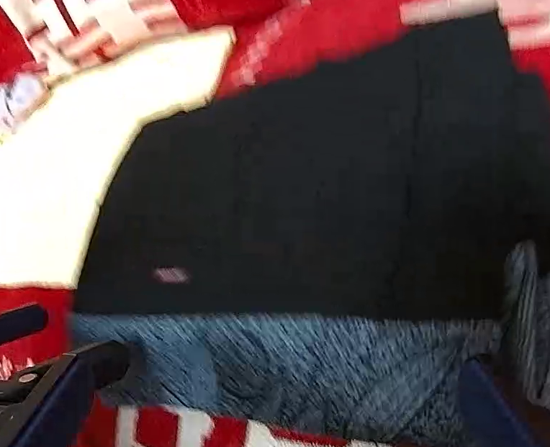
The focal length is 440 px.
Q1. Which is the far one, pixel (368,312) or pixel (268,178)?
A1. pixel (268,178)

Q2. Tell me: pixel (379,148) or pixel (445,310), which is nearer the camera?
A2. pixel (445,310)

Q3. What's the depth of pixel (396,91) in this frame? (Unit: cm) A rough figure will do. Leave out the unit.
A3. 18

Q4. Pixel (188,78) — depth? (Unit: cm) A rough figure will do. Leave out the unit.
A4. 47

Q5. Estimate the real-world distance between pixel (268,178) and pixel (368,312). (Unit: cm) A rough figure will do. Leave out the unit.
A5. 9

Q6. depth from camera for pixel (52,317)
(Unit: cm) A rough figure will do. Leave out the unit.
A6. 36

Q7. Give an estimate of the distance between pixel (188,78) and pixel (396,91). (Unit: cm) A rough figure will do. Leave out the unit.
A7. 34

